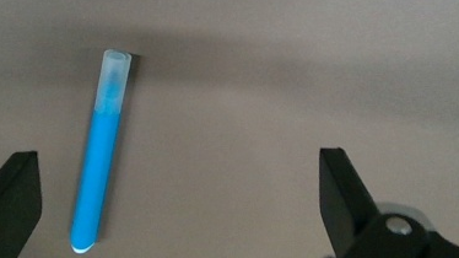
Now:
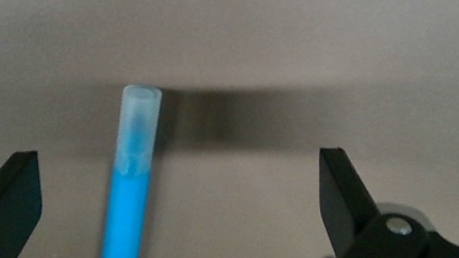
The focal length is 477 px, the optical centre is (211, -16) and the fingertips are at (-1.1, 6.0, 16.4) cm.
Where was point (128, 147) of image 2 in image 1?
[105, 93]
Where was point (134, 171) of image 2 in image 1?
[108, 111]
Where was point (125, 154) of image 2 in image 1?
[103, 98]
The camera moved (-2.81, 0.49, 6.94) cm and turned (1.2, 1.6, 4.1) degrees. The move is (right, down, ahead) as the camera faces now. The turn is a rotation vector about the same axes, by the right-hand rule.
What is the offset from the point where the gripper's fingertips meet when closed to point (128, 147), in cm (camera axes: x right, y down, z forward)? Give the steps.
Match in image 1: (105, 93)
Lens distortion: small
Corrected for the turn = (105, 93) rotated by (-1.2, -1.6, -4.1) degrees = (99, 112)
Parallax in y = 112 - 147 = -35 px
Pixels from centre = 112 - (-16) = 128 px
Depth = (focal length · move down - pixels from centre · move ahead) / parallax = (477 · 0.49 - 128 · 6.94) / (-35) = (233.73 - 888.32) / (-35) = -654.59 / (-35) = 18.7 cm
Right of the camera = (x - centre x) · depth / focal length = (128 - 211) · 18.7 / 477 = -3.3 cm
Down from the camera = (y - centre y) · depth / focal length = (147 - (-16)) · 18.7 / 477 = 6.4 cm
From the fingertips = (right, down, depth) - fingertips = (-3.3, 6.4, 18.7) - (-1.1, 6.0, 16.4) = (-2.2, 0.4, 2.3) cm
If I closed now, would that point be between the fingertips? no
